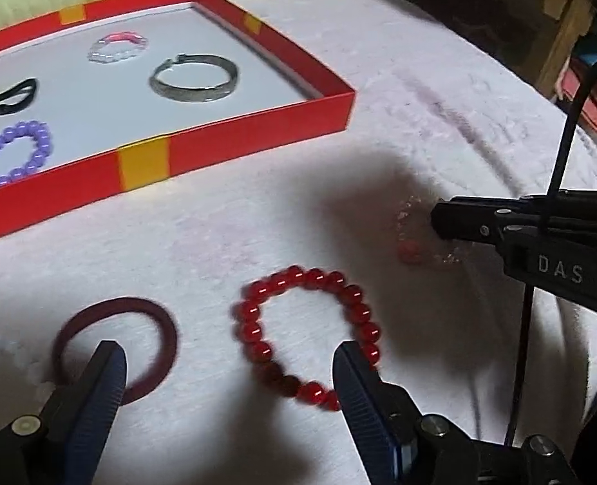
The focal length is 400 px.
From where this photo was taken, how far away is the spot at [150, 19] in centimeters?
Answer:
33.4 centimeters, roughly.
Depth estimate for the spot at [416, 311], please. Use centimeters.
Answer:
Roughly 18.2 centimeters from the viewpoint.
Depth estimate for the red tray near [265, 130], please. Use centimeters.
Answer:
21.7 centimeters or so.
